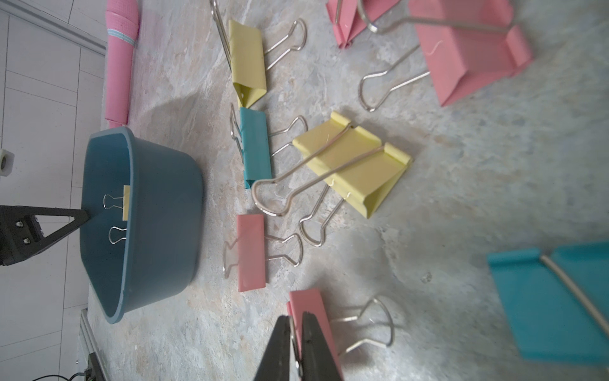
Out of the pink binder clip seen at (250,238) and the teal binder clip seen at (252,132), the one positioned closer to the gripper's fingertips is the pink binder clip.
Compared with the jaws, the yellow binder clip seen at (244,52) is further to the left in the image.
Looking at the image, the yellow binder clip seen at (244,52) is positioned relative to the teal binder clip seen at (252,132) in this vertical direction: up.
